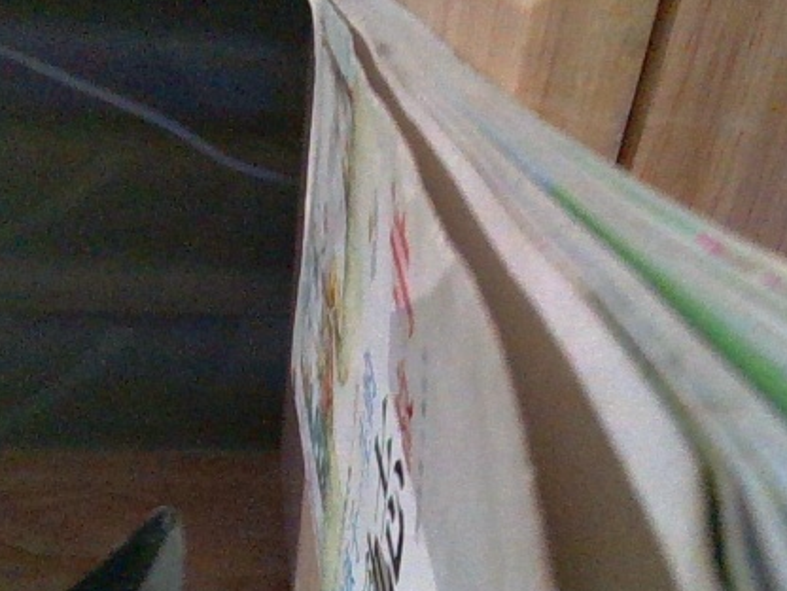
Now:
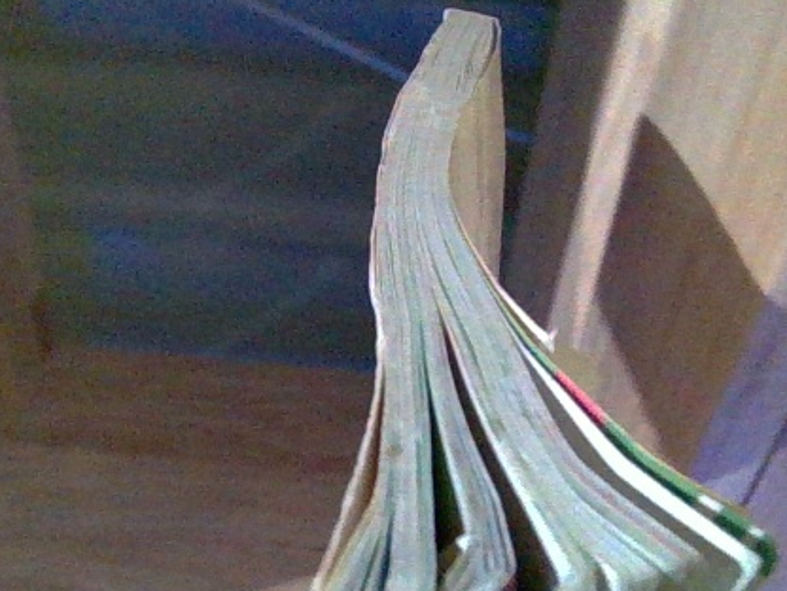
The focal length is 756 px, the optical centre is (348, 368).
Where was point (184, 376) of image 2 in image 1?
out of view
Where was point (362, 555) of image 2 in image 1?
on the gripper
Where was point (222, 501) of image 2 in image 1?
out of view
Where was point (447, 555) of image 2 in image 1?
on the gripper
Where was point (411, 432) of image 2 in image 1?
moved
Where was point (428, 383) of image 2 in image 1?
moved
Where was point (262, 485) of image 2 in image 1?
out of view
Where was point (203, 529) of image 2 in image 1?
out of view
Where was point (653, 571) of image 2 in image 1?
moved
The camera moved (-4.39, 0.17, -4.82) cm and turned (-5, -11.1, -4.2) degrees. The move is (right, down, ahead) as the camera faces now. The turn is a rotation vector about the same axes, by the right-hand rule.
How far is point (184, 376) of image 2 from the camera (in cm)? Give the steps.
Same point in image 1: out of view, so can't triangulate
Depth by eye ≈ 53.2 cm
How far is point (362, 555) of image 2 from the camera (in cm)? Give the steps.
Same point in image 1: it moves with the camera, so can't triangulate
Depth by eye ≈ 6.7 cm
